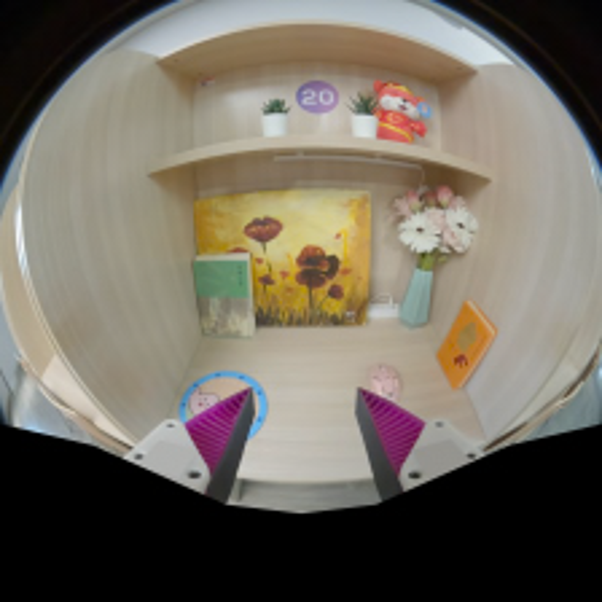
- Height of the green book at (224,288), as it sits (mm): 232
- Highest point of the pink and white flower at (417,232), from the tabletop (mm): 347
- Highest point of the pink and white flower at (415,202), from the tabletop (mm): 401
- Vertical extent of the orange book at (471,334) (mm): 189
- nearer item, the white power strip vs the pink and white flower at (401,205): pink and white flower
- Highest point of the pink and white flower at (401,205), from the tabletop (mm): 380
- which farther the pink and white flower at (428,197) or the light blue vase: light blue vase
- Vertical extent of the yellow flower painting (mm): 380
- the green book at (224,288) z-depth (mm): 637
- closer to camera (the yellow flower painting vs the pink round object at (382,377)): pink round object
